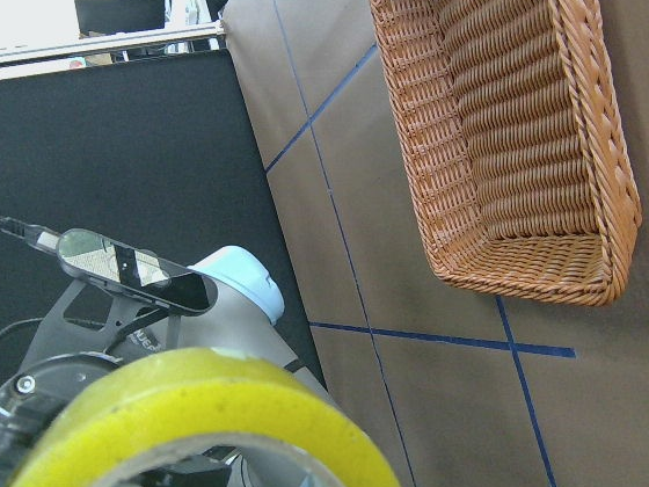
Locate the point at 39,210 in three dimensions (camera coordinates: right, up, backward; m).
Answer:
(-0.649, 0.075, -1.212)

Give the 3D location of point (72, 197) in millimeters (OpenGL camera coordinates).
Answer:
(-586, 107, -1235)

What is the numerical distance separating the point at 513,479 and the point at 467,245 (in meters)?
0.313

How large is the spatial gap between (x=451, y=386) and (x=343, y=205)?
35.4 centimetres

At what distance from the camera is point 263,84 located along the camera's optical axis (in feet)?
3.875

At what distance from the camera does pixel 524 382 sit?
23.42 inches

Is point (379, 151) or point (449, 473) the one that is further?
point (449, 473)

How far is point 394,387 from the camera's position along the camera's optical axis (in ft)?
3.083

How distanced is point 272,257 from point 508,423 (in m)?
0.823

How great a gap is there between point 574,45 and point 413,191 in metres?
0.246

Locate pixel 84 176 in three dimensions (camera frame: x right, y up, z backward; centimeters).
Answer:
(-56.4, 15.7, -124.7)

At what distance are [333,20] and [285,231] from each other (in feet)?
2.082

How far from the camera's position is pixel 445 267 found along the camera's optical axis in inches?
22.13

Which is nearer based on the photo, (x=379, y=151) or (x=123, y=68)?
(x=379, y=151)

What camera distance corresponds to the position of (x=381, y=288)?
88.2cm

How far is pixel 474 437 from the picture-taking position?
0.728 metres

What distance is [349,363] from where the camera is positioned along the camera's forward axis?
1.136 metres

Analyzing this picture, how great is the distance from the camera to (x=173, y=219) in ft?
4.270

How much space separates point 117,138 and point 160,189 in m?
0.157

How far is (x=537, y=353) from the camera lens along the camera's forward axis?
1.841 ft

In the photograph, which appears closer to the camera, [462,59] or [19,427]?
[19,427]

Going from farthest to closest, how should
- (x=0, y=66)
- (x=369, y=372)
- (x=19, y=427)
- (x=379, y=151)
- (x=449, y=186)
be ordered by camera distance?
(x=0, y=66) > (x=369, y=372) > (x=379, y=151) > (x=449, y=186) > (x=19, y=427)

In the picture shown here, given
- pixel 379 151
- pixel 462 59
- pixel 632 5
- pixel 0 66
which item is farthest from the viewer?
pixel 0 66
